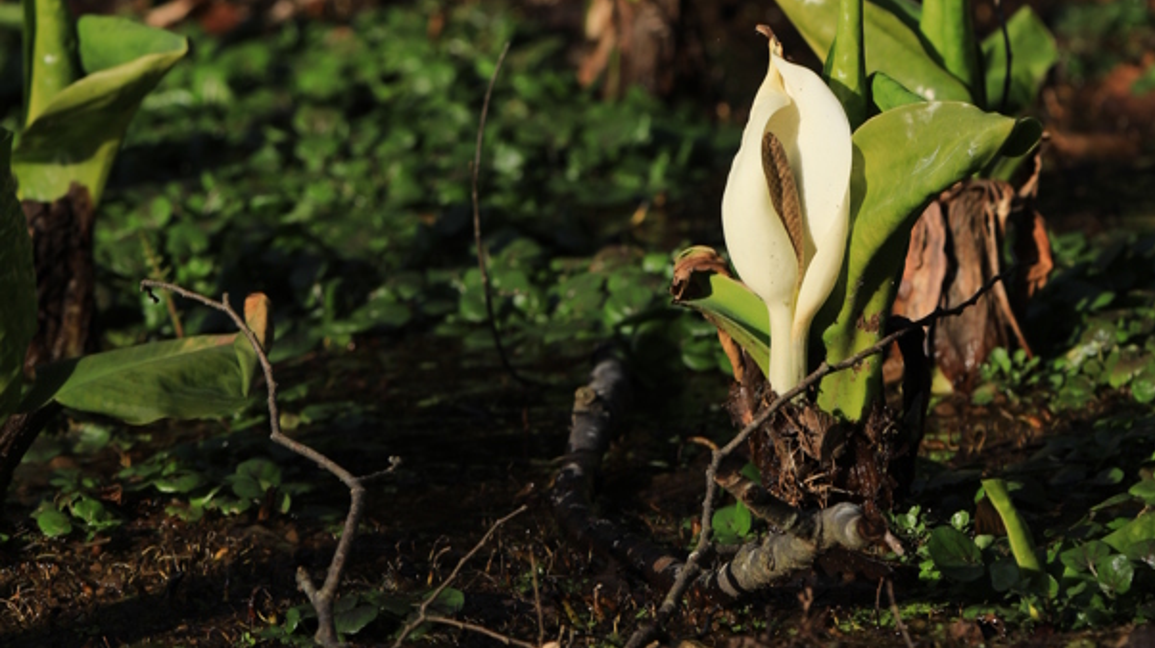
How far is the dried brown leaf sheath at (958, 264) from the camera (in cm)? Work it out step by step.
Edges: (998, 180), (950, 384)
Real span ≈ 7.9 cm
Apparent span = sqrt((998 - 950)^2 + (384 - 180)^2) = 210 px
Focal length ≈ 7470 px
Depth = focal length * real span / apparent span = 7470 * 7.9 / 210 = 281.0 cm
